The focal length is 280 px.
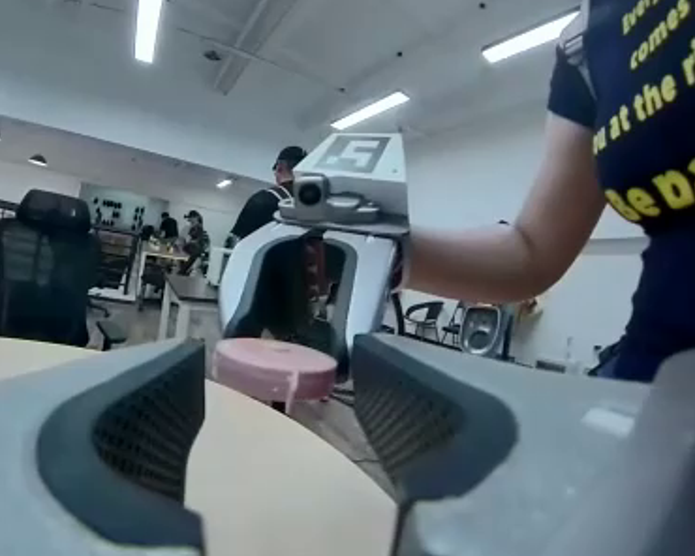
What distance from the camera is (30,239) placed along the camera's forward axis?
0.758 m

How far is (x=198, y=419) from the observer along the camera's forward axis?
9.3 centimetres

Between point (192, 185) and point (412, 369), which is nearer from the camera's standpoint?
point (412, 369)

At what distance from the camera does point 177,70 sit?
9.215 ft

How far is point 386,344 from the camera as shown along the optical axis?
0.314ft

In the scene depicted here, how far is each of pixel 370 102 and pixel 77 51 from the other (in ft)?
13.136

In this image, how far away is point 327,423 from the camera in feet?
6.667

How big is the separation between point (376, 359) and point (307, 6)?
3.116m

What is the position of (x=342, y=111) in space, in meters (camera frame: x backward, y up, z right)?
(-3.823, 2.484, 0.016)

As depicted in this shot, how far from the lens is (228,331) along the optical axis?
134 mm

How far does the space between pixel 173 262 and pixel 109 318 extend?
1.369 metres

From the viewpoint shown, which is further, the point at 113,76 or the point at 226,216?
the point at 226,216

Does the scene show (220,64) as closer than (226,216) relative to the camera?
Yes

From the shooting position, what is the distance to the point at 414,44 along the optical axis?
8.018ft

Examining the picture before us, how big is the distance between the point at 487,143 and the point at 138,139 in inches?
186.21

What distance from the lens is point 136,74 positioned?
245.4 cm

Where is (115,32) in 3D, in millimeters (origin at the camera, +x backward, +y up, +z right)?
(-1894, 2989, -2855)

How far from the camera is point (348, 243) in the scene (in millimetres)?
187

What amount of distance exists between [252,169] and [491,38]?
3.622 m

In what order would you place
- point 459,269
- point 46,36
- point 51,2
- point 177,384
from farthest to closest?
point 46,36 > point 51,2 > point 459,269 > point 177,384

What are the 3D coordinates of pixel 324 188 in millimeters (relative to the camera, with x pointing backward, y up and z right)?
(-202, 65, -16)

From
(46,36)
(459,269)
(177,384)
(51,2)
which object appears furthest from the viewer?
(46,36)

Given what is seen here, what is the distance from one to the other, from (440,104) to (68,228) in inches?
164.55
